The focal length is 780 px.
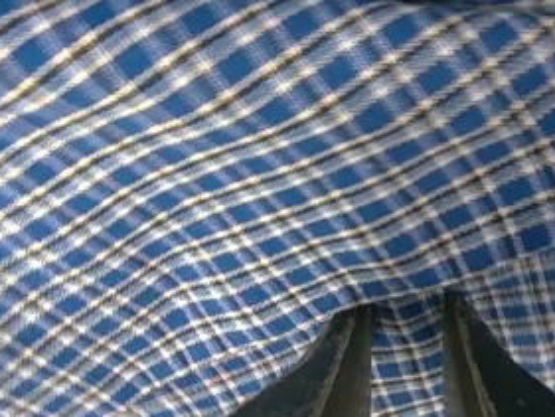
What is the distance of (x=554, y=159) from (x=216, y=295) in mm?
64

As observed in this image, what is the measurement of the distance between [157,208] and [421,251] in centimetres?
4.4

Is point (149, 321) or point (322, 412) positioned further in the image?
point (149, 321)

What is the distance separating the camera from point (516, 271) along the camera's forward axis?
0.135 m

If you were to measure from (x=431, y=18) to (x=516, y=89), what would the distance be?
0.056 ft

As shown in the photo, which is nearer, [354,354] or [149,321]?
[354,354]

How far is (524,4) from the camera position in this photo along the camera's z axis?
11.1cm

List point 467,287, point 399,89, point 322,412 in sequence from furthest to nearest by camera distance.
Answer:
point 467,287, point 399,89, point 322,412

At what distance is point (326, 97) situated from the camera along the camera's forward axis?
0.379 ft

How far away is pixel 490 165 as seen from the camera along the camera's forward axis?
0.118 metres

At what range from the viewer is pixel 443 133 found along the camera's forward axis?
0.117 meters

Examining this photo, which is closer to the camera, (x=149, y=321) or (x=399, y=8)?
(x=399, y=8)

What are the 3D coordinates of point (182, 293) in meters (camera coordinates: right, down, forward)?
(-0.016, 0.015, 0.143)

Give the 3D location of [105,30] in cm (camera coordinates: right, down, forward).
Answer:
(-2.4, -2.5, 11.5)

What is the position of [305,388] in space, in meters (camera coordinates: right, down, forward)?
(0.004, 0.023, 0.100)

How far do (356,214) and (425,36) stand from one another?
0.031m

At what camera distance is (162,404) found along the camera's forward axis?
0.153 m

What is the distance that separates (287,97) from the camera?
116 mm

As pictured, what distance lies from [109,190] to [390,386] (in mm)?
62

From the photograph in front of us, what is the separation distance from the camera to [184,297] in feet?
0.469

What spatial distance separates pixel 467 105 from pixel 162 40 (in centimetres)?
4.5

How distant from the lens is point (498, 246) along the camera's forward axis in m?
0.123

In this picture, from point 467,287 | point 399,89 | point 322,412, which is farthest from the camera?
point 467,287
